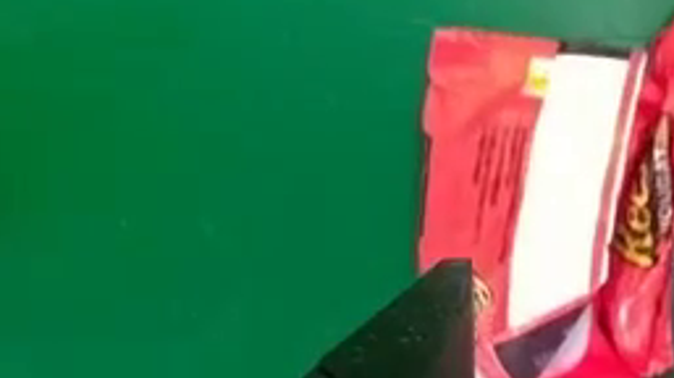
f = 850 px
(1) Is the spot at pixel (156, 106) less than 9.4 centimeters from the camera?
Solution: No
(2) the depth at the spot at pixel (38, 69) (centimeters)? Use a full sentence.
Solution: The spot at pixel (38, 69) lies at roughly 20 centimeters from the camera.
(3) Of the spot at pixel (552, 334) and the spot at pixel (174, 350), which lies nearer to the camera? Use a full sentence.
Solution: Of the two, the spot at pixel (552, 334) and the spot at pixel (174, 350), the one nearest the camera is the spot at pixel (552, 334).
